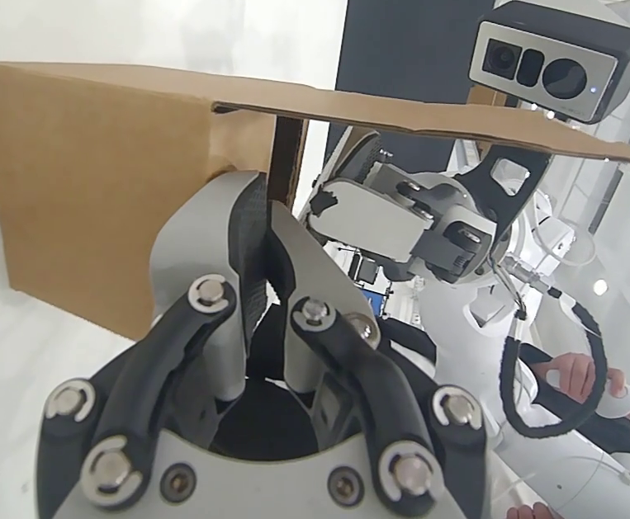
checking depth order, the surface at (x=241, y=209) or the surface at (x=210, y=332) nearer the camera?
the surface at (x=210, y=332)
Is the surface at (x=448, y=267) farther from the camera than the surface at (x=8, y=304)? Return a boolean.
true
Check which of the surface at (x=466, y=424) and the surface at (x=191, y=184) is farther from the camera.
the surface at (x=191, y=184)
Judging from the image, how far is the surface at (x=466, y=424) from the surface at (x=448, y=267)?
0.114 m
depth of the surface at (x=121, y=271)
0.122 m
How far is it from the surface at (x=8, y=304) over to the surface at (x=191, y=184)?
0.095 m
